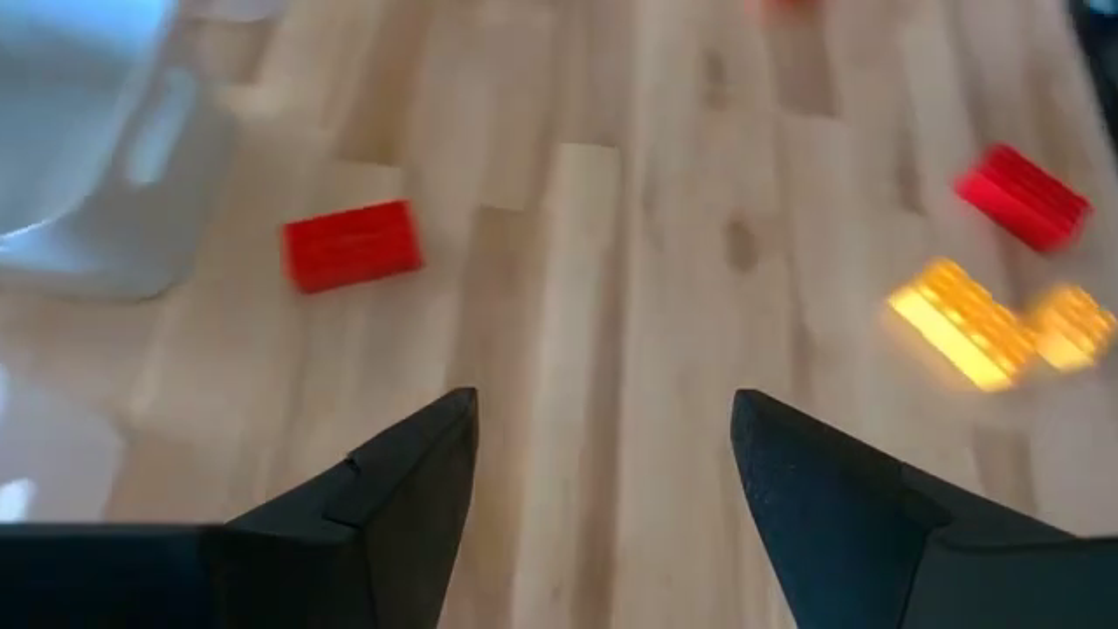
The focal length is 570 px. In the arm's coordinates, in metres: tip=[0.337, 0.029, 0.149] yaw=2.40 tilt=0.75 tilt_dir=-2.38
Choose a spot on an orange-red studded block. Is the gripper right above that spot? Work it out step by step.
Orange-red studded block: pixel (355, 245)
Where the gripper would land: (562, 498)
Error right in the image ≈ -0.104 m
Error up in the image ≈ 0.115 m
Image right, in the arm's axes = (cos(yaw), sin(yaw)) = (cos(2.40), sin(2.40)) = (-0.737, 0.675)
Image up, in the arm's axes = (-sin(yaw), cos(yaw)) = (-0.675, -0.737)
Move = error right × image right + error up × image up = -0.104 × (-0.737, 0.675) + 0.115 × (-0.675, -0.737) = (-0.001, -0.155) m
Target = tip + move = (0.337, 0.029) + (-0.001, -0.155) = (0.336, -0.126) m
Distance to move = √((-0.001)² + (-0.155)²) = 0.155 m
Lined up (within 0.02 m)? 0.155 ≥ 0.02, so no
